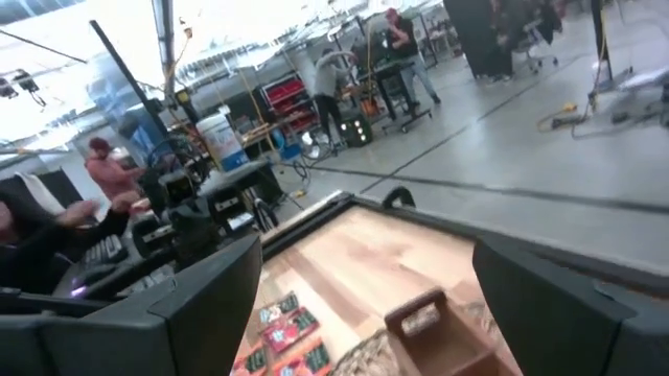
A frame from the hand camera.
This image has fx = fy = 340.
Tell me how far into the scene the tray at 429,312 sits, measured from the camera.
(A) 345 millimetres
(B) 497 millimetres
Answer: (A) 345 millimetres
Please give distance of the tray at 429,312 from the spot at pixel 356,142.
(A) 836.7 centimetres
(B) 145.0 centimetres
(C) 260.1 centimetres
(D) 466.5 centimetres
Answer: (D) 466.5 centimetres
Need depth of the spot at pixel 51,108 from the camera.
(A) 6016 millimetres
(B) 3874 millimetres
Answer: (B) 3874 millimetres
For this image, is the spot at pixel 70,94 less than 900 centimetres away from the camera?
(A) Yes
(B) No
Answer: (A) Yes
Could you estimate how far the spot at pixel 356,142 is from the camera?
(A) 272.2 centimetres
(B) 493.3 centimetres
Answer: (B) 493.3 centimetres
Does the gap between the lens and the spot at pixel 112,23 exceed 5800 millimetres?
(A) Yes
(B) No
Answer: (B) No
